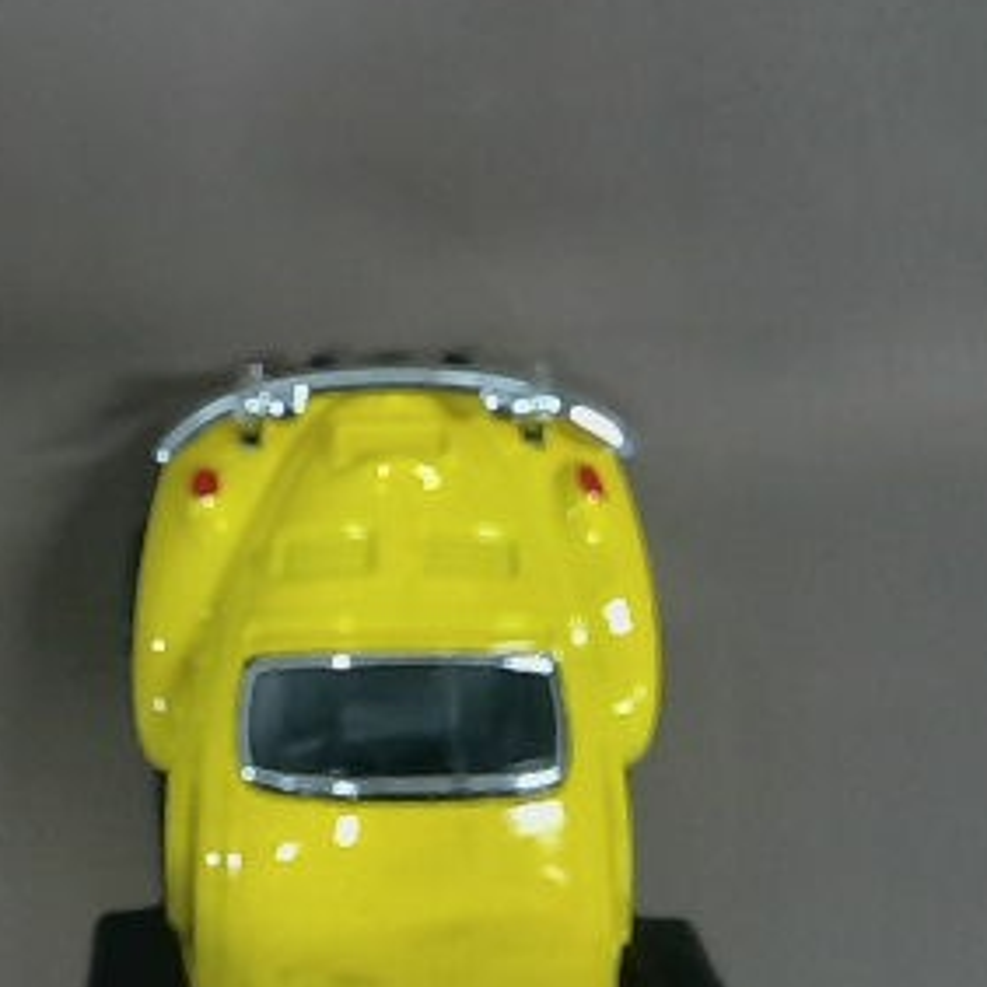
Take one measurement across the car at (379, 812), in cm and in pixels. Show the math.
True size ≈ 3.9 cm
Opposite edges: (166, 812), (628, 812)
Size in the image = 628 - 166 = 462 px
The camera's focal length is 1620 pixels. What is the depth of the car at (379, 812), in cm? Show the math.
Distance from the camera = focal length × true size / size in the image = 1620 × 3.9 / 462 = 13.7 cm
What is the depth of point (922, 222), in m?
0.152
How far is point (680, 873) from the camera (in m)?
0.176
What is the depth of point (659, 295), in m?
0.154
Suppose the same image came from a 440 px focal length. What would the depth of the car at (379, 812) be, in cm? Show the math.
Distance from the camera = focal length × true size / size in the image = 440 × 3.9 / 462 = 3.7 cm
